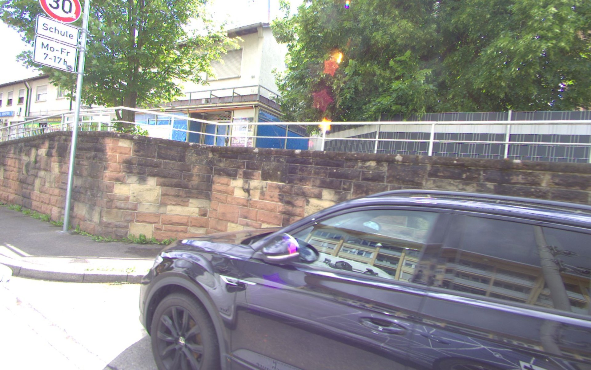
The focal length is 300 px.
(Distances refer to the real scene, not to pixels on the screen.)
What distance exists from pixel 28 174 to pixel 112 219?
11.4ft

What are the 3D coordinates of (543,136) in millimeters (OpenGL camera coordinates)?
(4504, 1003, -5546)

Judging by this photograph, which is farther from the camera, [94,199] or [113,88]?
[113,88]

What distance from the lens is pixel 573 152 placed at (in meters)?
5.32

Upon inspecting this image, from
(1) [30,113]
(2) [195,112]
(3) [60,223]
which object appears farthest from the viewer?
(1) [30,113]

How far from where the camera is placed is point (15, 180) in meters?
7.41

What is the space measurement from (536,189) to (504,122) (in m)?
0.83

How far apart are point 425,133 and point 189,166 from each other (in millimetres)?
4863

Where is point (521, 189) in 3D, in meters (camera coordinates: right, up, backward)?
(2.47, 0.04, -3.33)

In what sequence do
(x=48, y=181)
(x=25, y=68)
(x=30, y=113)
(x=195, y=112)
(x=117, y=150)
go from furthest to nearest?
(x=30, y=113)
(x=195, y=112)
(x=25, y=68)
(x=48, y=181)
(x=117, y=150)

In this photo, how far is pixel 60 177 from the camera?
6195mm

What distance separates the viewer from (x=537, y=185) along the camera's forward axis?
10.7 feet

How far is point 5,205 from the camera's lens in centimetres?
765

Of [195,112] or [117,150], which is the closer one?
[117,150]

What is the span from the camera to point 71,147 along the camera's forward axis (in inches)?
227

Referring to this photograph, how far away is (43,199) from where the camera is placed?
257 inches

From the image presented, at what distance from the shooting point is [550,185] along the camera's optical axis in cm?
322

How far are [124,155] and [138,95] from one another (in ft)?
20.9

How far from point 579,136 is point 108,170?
829 cm

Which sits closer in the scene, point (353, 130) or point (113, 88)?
point (353, 130)

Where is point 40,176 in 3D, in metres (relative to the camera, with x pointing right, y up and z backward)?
(-5.59, 0.36, -6.62)

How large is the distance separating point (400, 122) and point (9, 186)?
933cm

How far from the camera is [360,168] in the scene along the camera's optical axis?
426 centimetres
